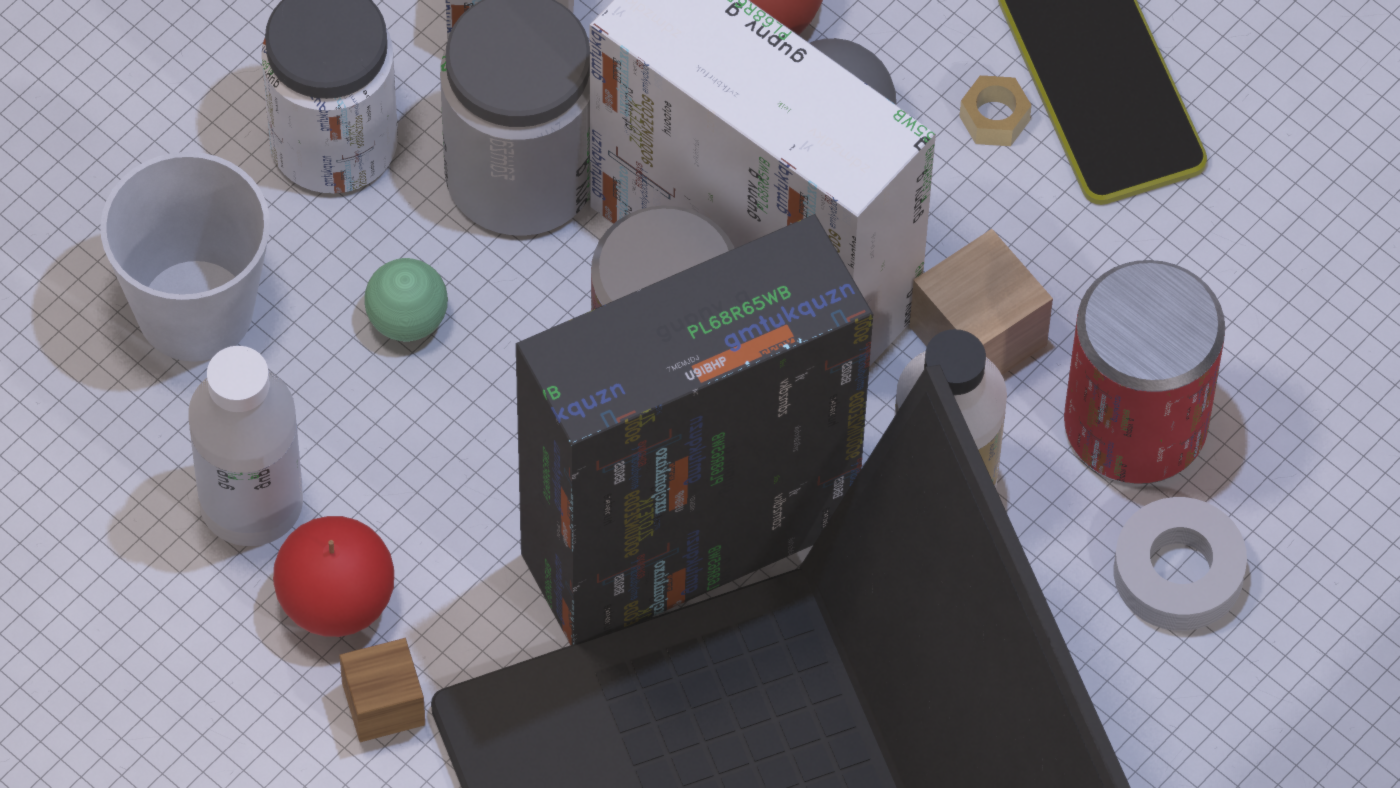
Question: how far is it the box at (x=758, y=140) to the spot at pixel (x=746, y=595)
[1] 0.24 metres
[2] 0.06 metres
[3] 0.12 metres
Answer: [1]

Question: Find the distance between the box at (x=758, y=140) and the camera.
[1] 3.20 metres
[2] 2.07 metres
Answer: [1]

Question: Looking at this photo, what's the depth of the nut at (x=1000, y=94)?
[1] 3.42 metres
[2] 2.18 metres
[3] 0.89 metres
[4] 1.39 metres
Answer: [1]

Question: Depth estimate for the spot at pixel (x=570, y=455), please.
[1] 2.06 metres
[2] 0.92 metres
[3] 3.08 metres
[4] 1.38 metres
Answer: [3]

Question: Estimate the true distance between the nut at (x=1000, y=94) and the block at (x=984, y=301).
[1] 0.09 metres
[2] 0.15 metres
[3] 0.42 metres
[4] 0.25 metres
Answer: [2]

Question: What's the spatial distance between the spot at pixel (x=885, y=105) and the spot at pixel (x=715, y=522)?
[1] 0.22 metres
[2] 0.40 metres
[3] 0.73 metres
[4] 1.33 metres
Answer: [1]

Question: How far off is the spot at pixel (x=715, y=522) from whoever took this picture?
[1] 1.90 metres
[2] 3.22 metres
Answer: [2]

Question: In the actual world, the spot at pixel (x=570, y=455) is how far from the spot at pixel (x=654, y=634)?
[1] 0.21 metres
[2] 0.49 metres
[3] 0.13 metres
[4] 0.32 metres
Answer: [1]

